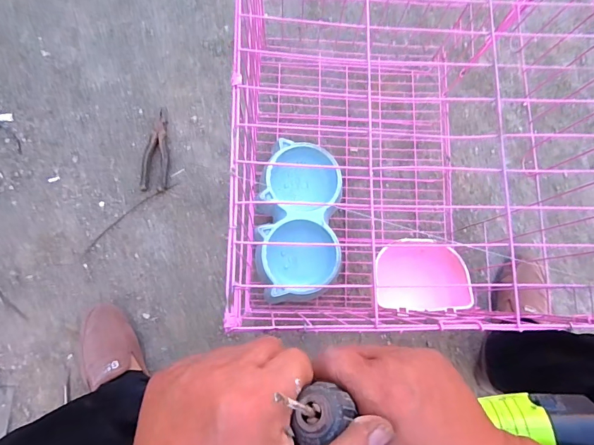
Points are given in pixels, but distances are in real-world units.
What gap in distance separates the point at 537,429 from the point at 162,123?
0.71 m

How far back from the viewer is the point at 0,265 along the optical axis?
0.71m

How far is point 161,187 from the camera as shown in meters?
0.73

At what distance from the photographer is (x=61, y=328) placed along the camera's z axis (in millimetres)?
711

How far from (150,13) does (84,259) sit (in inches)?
19.80

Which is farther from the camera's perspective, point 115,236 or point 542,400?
point 115,236

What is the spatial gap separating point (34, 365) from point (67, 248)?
8.45 inches

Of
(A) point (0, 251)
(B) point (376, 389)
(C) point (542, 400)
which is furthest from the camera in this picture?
(A) point (0, 251)

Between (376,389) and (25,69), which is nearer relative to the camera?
(376,389)

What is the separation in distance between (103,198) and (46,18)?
0.38 metres

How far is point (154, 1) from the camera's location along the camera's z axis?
79.1 cm

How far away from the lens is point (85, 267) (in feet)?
2.36

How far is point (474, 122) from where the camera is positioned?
2.568 feet

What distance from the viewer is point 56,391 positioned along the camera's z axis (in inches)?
27.27

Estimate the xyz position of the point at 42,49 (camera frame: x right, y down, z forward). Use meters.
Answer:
(-0.493, -0.335, 0.761)

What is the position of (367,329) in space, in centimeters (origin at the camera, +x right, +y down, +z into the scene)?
(5.6, 8.5, 31.4)

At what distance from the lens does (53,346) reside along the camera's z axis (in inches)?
27.77

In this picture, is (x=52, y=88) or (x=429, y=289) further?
(x=52, y=88)

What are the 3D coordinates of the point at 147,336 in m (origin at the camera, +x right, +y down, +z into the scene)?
(-0.270, 0.207, 0.710)

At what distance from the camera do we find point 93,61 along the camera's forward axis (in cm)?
76.8

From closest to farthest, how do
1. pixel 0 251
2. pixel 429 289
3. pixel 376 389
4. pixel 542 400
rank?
pixel 376 389 < pixel 542 400 < pixel 429 289 < pixel 0 251

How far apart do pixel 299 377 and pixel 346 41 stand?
720 millimetres

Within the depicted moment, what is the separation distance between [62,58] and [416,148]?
71.0 centimetres
